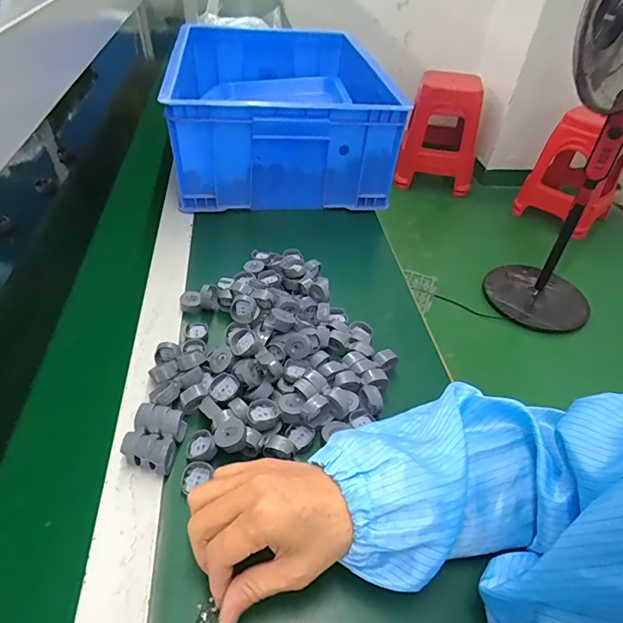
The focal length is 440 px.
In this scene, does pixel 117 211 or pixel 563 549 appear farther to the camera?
pixel 117 211

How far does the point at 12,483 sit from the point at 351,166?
571 millimetres

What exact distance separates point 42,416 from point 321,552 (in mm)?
317

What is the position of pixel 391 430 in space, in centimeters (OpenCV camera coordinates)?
(7.1, 10.7, 39.4)

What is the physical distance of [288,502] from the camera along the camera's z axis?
0.286 meters

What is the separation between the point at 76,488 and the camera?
425 mm

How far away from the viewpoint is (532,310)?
1.618 meters

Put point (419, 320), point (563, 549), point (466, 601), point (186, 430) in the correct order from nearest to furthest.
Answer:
point (563, 549) → point (466, 601) → point (186, 430) → point (419, 320)

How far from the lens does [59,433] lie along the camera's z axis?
441 millimetres

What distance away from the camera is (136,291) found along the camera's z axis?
0.566 m

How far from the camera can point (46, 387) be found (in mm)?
456

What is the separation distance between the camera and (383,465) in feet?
1.033

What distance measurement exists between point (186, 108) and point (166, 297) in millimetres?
257

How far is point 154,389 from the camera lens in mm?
434

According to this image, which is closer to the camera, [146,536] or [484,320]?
[146,536]

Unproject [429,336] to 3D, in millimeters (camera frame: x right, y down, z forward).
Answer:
(141, 30, 529)

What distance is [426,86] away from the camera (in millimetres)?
2066

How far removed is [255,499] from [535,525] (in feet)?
0.728

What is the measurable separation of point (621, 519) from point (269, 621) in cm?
23.4

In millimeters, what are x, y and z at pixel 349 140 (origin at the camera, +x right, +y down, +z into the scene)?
(55, -249, 643)

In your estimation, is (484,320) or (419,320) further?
(484,320)

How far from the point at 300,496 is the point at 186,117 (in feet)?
1.682

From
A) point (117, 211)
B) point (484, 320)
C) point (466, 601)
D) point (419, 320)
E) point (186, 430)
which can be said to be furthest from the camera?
point (484, 320)
